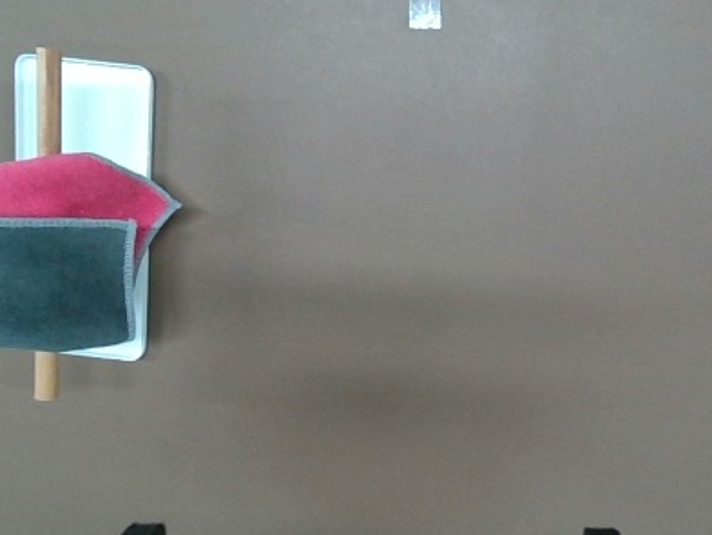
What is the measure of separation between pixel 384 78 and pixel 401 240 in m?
0.126

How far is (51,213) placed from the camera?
48.1 cm

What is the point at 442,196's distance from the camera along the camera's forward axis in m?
0.555

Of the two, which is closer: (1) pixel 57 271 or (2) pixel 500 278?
(1) pixel 57 271

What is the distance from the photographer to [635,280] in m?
0.549

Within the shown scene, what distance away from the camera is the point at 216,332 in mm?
596

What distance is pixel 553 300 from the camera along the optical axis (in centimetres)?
56.0

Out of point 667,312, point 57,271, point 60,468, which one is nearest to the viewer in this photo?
point 57,271

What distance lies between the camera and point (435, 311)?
0.572 m

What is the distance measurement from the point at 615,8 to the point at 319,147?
0.817 ft

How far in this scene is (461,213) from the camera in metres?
0.555

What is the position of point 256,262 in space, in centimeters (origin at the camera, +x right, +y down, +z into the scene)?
(-8.0, -0.4, 58.2)

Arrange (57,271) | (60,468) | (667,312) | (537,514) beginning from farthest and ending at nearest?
(60,468) > (537,514) > (667,312) > (57,271)

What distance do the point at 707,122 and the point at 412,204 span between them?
23.8 cm

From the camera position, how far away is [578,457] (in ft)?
1.908

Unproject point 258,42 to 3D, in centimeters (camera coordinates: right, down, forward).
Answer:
(-7.4, -17.2, 54.9)

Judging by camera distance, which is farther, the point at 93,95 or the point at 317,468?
the point at 317,468

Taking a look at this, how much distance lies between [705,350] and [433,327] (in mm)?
225

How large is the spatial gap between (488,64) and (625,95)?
4.29 inches

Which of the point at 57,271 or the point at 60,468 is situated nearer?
the point at 57,271

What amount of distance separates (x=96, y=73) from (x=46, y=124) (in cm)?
9.1

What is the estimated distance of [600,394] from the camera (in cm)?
56.9

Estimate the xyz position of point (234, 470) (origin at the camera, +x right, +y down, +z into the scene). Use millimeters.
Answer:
(-104, 176, 618)
